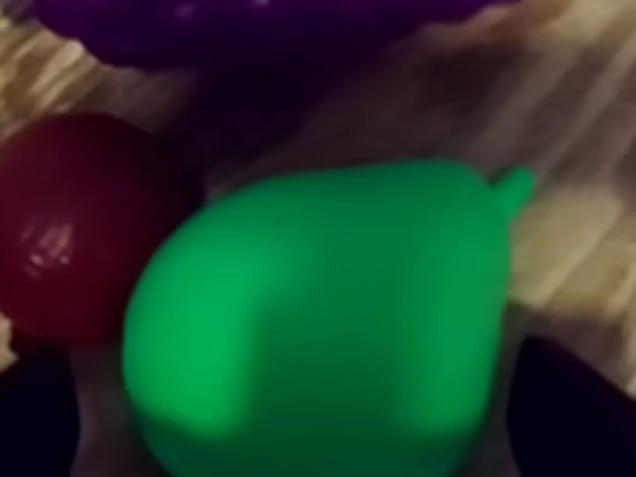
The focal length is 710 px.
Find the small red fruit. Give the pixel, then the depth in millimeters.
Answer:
(61, 229), 123 millimeters

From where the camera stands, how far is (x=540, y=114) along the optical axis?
0.159 m

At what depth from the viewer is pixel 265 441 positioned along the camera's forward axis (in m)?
0.113

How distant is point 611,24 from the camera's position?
15.9 cm

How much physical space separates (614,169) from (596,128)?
10 mm

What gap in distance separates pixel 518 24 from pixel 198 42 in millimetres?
76

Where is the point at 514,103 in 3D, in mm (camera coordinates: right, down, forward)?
(46, -31, 159)

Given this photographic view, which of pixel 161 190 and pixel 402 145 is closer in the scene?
pixel 161 190

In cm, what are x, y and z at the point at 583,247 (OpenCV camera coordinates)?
(6.2, 0.2, 15.8)

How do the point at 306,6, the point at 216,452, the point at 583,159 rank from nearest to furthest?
the point at 216,452, the point at 306,6, the point at 583,159

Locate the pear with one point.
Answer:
(318, 349)

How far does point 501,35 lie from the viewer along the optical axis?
0.524ft

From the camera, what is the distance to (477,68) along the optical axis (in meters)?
0.160

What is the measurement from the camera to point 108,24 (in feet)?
0.434

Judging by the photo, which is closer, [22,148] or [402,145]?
[22,148]

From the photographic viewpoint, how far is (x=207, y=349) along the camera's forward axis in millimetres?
114

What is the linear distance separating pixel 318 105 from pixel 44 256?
71 mm

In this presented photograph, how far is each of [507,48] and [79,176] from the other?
0.330 feet

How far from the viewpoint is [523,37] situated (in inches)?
6.28
